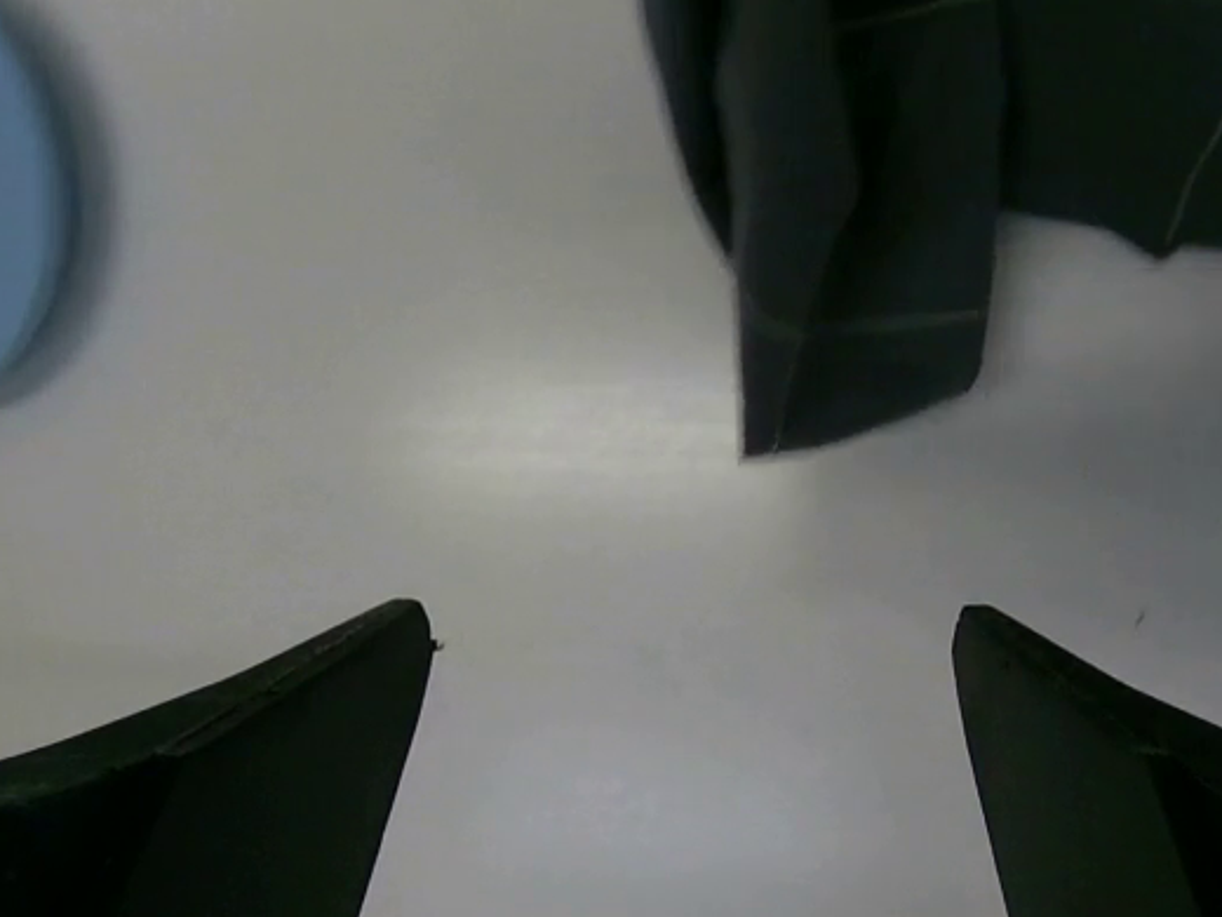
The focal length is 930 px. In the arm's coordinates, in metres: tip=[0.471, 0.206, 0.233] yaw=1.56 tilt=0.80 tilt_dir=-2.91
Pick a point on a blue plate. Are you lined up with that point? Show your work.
Blue plate: at (10, 184)
Going straight down, the gripper lands at: (841, 506)
Error right in the image ≈ -0.365 m
Error up in the image ≈ 0.135 m
Image right, in the arm's axes = (cos(yaw), sin(yaw)) = (cos(1.56), sin(1.56)) = (0.011, 1.000)
Image up, in the arm's axes = (-sin(yaw), cos(yaw)) = (-1.000, 0.011)
Move = error right · image right + error up · image up = -0.365 · (0.011, 1.000) + 0.135 · (-1.000, 0.011) = (-0.139, -0.364) m
Goal = tip + move = (0.471, 0.206) + (-0.139, -0.364) = (0.332, -0.158) m
Distance to move = √((-0.139)² + (-0.364)²) = 0.390 m
Lined up (within 0.02 m)? 0.390 ≥ 0.02, so no
